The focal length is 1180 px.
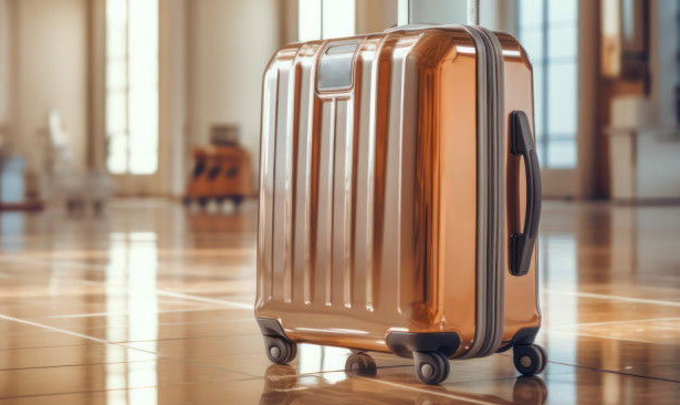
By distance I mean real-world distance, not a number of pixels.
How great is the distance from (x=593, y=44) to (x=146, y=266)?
1824 centimetres

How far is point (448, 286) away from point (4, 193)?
698 inches

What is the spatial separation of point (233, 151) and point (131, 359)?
1769 centimetres

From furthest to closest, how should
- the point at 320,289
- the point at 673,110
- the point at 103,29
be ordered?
1. the point at 103,29
2. the point at 673,110
3. the point at 320,289

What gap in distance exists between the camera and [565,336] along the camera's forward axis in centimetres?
265

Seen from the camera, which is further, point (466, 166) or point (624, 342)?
point (624, 342)

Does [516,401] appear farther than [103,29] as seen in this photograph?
No

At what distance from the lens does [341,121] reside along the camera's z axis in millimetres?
2149

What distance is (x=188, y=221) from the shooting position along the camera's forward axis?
12.0 m

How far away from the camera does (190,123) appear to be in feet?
82.6

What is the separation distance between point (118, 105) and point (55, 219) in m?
16.6

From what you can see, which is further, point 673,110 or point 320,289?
point 673,110

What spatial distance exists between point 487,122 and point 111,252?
4.53 m

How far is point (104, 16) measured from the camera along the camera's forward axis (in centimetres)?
2907

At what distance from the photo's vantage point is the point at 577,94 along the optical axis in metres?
22.6

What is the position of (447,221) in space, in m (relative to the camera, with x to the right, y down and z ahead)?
(0.18, 0.03, 2.01)

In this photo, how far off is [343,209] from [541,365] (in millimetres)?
444

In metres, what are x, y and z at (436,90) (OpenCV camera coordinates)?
(0.16, -0.19, 2.02)

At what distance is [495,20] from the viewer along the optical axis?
2363 centimetres

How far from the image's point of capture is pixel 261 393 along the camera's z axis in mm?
1883

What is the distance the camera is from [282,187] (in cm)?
225

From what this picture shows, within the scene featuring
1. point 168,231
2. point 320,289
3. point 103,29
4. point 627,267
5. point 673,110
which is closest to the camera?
point 320,289

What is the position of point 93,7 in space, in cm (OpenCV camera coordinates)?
(-613, -485, 2927)
